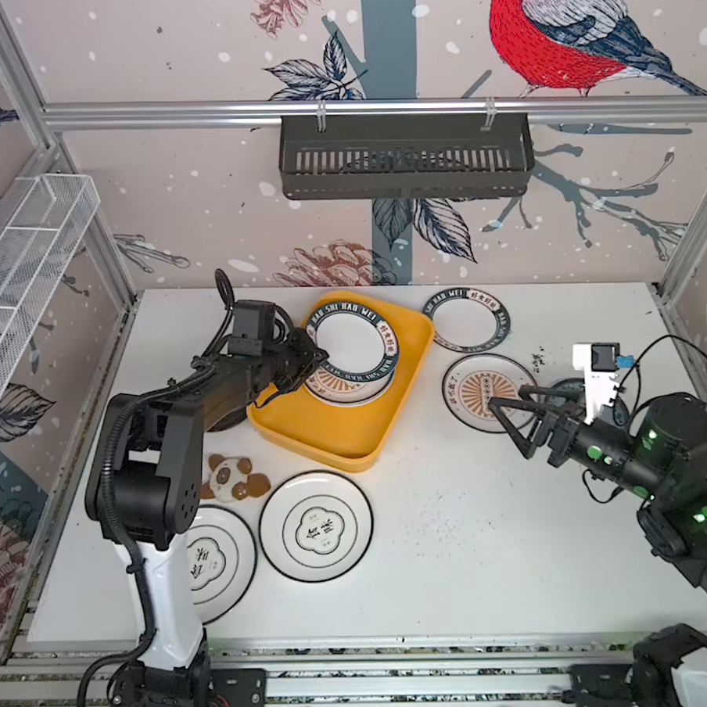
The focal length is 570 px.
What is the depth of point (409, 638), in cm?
80.9
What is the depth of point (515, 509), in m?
0.925
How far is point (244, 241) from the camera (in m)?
1.175
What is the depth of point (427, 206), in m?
1.129
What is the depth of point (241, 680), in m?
0.756
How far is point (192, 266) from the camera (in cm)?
122.2
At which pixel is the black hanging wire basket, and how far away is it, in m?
(488, 154), 0.954 m
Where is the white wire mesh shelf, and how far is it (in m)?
(59, 206), 0.939 m
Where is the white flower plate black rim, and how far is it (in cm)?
(316, 525), 89.4 cm
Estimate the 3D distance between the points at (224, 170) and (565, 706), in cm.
100.1
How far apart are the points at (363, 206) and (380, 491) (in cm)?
54.8
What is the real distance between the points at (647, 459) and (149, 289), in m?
1.040
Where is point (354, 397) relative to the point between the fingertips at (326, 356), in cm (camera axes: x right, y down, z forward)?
5.0, 7.5, 1.5
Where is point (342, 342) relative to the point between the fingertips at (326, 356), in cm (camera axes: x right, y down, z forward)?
2.5, -2.5, 9.2
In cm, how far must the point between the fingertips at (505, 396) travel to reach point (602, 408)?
11.5
